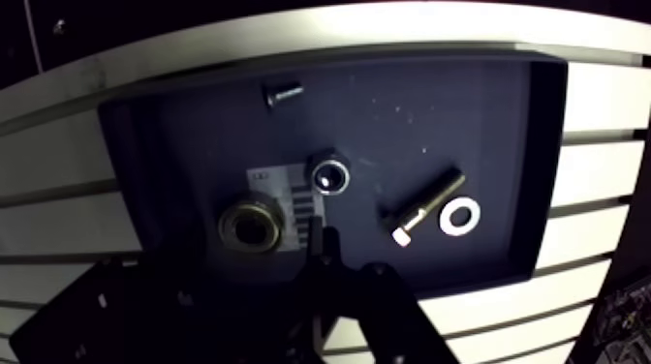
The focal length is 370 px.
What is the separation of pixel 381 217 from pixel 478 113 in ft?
0.241

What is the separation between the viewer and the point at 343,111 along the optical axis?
167mm

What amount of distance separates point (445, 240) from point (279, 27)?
0.142 m

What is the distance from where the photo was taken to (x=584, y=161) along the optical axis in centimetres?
18.7

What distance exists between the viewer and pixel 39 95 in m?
0.160

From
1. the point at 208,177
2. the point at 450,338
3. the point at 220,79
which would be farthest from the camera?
the point at 450,338

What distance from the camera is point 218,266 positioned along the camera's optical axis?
20.7cm

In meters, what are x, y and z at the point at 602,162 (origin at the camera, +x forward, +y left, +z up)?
(0.187, -0.179, 0.019)

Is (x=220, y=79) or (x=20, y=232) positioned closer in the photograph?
(x=220, y=79)

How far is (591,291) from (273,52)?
11.69 inches

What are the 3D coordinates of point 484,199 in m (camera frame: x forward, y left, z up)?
(0.190, -0.089, -0.004)

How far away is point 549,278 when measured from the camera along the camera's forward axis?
23.0cm

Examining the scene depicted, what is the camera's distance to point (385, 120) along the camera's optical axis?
16.9 cm

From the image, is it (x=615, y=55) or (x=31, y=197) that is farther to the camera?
(x=31, y=197)

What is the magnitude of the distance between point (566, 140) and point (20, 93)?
324mm

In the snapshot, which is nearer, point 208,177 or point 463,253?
point 208,177

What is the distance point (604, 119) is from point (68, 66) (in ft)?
1.006

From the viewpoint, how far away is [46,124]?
17.0 centimetres

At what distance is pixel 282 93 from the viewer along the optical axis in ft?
0.510

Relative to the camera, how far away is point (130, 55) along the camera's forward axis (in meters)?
0.156

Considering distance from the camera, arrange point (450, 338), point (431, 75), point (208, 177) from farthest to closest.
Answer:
point (450, 338), point (208, 177), point (431, 75)

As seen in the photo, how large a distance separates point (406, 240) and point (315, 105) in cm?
7.9

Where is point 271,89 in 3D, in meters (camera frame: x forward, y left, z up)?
(0.157, 0.022, 0.045)
